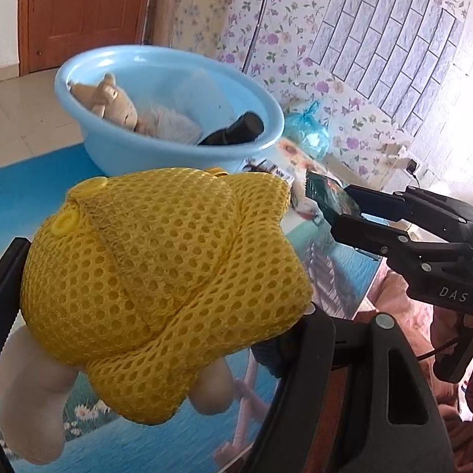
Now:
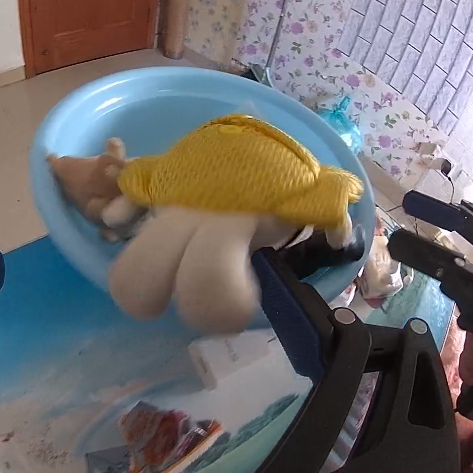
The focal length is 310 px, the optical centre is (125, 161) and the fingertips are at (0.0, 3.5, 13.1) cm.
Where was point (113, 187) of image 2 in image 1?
[109, 98]
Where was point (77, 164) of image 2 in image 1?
[85, 87]
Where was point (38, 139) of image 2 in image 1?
[60, 74]
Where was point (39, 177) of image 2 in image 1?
[63, 91]
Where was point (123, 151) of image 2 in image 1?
[114, 79]
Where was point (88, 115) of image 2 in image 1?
[90, 69]
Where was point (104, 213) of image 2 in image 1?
[104, 112]
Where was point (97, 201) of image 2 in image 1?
[98, 106]
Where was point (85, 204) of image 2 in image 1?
[91, 108]
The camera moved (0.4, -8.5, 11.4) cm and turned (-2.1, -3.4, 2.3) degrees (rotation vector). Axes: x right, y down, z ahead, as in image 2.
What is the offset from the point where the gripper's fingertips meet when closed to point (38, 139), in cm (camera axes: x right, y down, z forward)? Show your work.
Match in image 1: (60, 74)
Lens distortion: small
Corrected for the turn = (60, 74) rotated by (2.1, 3.4, -2.3) degrees = (75, 65)
Parallax in y = 65 − 139 = -74 px
Pixels from centre = 65 − 161 = -96 px
Depth = (focal length × move down − pixels from centre × move ahead) / parallax = (310 × (-8.5) − (-96) × 11.4) / (-74) = (-2635 − (-1094.4)) / (-74) = -1540.6 / (-74) = 20.8 cm
Right of the camera = (x − centre x) × depth / focal length = (38 − 125) × 20.8 / 310 = -5.8 cm
Down from the camera = (y − centre y) × depth / focal length = (139 − 161) × 20.8 / 310 = -1.5 cm
From the fingertips = (right, down, depth) − fingertips = (-5.8, -1.5, 20.8) − (0.0, 3.5, 13.1) = (-5.8, -5.0, 7.7) cm
If I closed now, would that point be between the fingertips? no
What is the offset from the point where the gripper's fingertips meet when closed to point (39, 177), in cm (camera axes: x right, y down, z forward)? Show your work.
Match in image 1: (63, 91)
Lens distortion: small
Corrected for the turn = (63, 91) rotated by (2.1, 3.4, -2.3) degrees = (78, 82)
Parallax in y = 82 − 177 = -95 px
Pixels from centre = 82 − 161 = -79 px
Depth = (focal length × move down − pixels from centre × move ahead) / parallax = (310 × (-8.5) − (-79) × 11.4) / (-95) = (-2635 − (-900.6)) / (-95) = -1734.4 / (-95) = 18.3 cm
Right of the camera = (x − centre x) × depth / focal length = (39 − 125) × 18.3 / 310 = -5.1 cm
Down from the camera = (y − centre y) × depth / focal length = (177 − 161) × 18.3 / 310 = 0.9 cm
From the fingertips = (right, down, depth) − fingertips = (-5.1, 0.9, 18.3) − (0.0, 3.5, 13.1) = (-5.1, -2.6, 5.2) cm
If I closed now, would that point be between the fingertips? no
